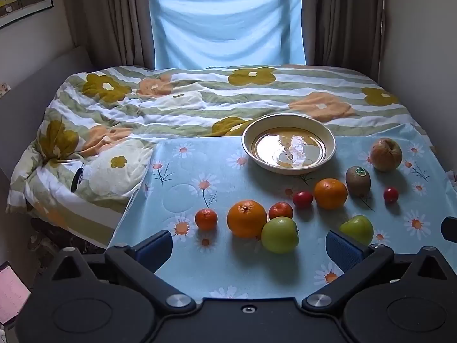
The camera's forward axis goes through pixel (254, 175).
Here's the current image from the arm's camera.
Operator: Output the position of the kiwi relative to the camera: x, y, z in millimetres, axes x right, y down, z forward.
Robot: (196, 2, 395)
